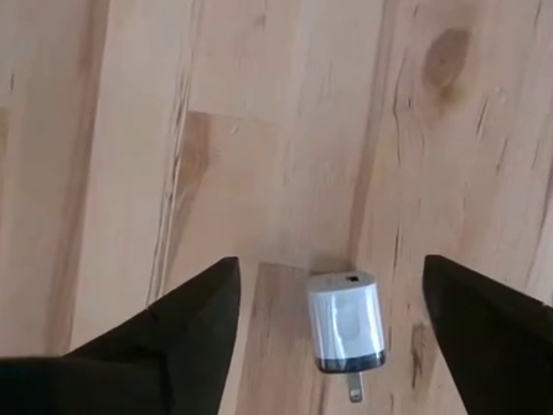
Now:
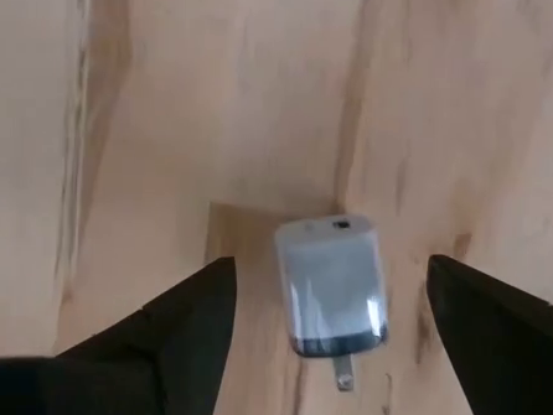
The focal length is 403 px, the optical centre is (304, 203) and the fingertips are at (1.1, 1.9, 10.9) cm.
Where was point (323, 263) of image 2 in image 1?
[339, 303]
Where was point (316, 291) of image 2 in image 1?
[334, 324]
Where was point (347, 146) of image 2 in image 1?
[357, 223]
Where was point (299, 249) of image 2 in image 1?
[322, 293]
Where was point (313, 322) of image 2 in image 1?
[332, 347]
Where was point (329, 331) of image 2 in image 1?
[343, 353]
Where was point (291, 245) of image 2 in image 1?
[316, 291]
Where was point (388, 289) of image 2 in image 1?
[387, 327]
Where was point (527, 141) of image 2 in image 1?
[487, 222]
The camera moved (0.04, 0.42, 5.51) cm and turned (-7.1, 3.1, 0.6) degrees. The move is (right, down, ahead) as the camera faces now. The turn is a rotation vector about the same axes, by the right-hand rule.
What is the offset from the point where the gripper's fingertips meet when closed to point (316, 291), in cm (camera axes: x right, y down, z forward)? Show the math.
Match in image 1: (334, 324)
Lens distortion: small
Corrected for the turn = (334, 324) rotated by (7.1, -3.1, -0.6) degrees = (313, 271)
Disparity in y = 271 - 291 = -20 px
Pixels from centre = 271 - 203 = 68 px
Depth = (focal length * move down - pixels from centre * move ahead) / disparity = (403 * 0.42 - 68 * 5.51) / (-20) = (169.26 - 374.68) / (-20) = -205.42 / (-20) = 10.3 cm
Right of the camera = (x - centre x) * depth / focal length = (316 - 304) * 10.3 / 403 = 0.3 cm
Down from the camera = (y - centre y) * depth / focal length = (291 - 203) * 10.3 / 403 = 2.2 cm
Offset = (right, down, depth) - fingertips = (0.3, 2.2, 10.3) - (1.1, 1.9, 10.9) = (-0.8, 0.3, -0.6) cm
Between the fingers? yes
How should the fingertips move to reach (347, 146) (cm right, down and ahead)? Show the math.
Match in image 1: (357, 223)
Lens distortion: small
Corrected for the turn = (357, 223) rotated by (7.1, -3.1, -0.6) degrees = (335, 173)
Disparity in y = 173 - 146 = 27 px
Pixels from centre = 173 - 203 = -30 px
Depth = (focal length * move down - pixels from centre * move ahead) / disparity = (403 * 0.42 - (-30) * 5.51) / 27 = (169.26 - (-165.3)) / 27 = 334.56 / 27 = 12.4 cm
Right of the camera = (x - centre x) * depth / focal length = (347 - 304) * 12.4 / 403 = 1.3 cm
Down from the camera = (y - centre y) * depth / focal length = (146 - 203) * 12.4 / 403 = -1.8 cm
Offset = (right, down, depth) - fingertips = (1.3, -1.8, 12.4) - (1.1, 1.9, 10.9) = (0.2, -3.7, 1.5) cm
Between the fingers? no
